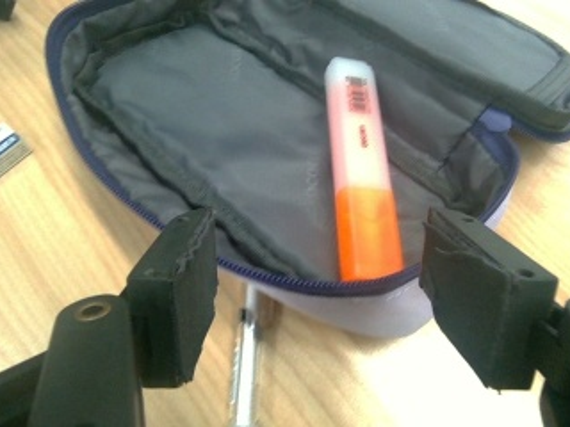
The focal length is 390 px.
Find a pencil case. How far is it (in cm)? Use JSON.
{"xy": [187, 75], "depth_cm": 21.9}
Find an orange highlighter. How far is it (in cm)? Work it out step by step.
Position in the image: (364, 196)
Edge pixels: (333, 170), (386, 165)
Apparent size = √((386 - 333)² + (170 - 165)²) = 53 px
True size ≈ 2.4 cm
Distance = focal length · true size / apparent size = 390 · 2.4 / 53 = 17.7 cm
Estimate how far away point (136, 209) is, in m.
0.147
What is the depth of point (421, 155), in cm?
19.8
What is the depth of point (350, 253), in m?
0.156
